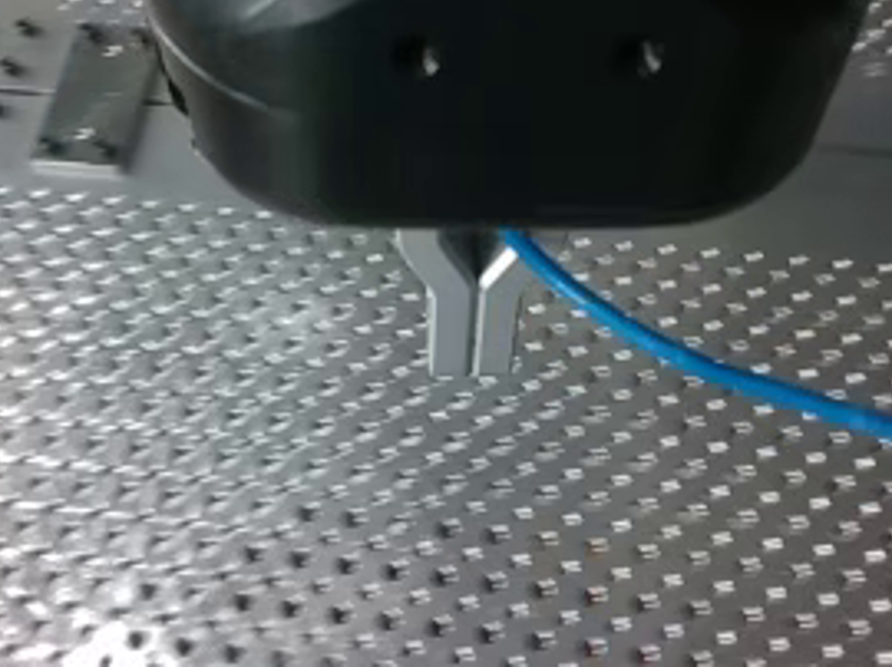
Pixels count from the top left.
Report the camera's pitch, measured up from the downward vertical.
28°
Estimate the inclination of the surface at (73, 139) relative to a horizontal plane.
1°
